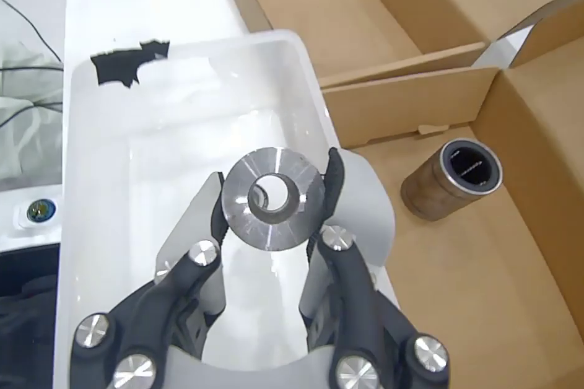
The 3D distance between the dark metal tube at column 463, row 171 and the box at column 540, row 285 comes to 13 centimeters.
